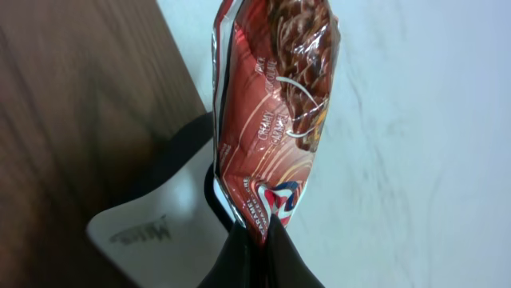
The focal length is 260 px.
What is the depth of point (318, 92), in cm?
7.7
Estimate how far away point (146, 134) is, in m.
0.180
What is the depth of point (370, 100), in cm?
20.2
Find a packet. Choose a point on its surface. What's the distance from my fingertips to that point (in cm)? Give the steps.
Where the fingertips would meet: pixel (252, 238), depth: about 9.5 cm
Packet: pixel (277, 36), depth: about 7.2 cm
Forward = object depth - fingertip depth = 7.2 - 9.5 = -2.3 cm
Right of the fingertips: about 0.7 cm
Down from the fingertips: about -6.5 cm
Total distance = sqrt(forward^2 + right^2 + down^2) = sqrt((-2.3)^2 + 0.7^2 + (-6.5)^2) = 6.9 cm
